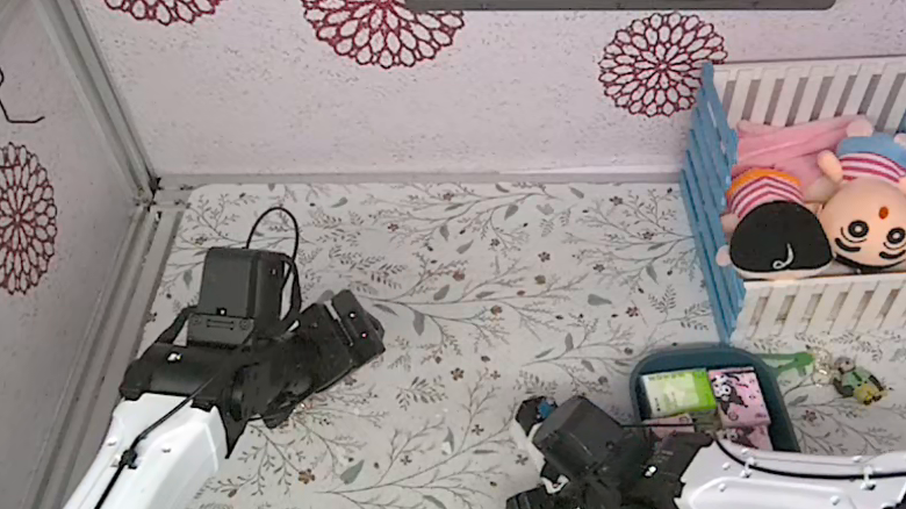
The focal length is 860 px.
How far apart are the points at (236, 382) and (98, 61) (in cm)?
70.5
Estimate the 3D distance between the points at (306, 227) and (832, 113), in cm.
72.4
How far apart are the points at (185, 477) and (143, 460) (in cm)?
2.8
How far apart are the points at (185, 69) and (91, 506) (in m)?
0.777
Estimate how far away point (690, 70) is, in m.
1.159
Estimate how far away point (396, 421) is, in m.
1.000
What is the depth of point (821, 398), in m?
1.016
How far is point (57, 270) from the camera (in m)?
1.066
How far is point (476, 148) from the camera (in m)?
1.254
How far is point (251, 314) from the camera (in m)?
0.650
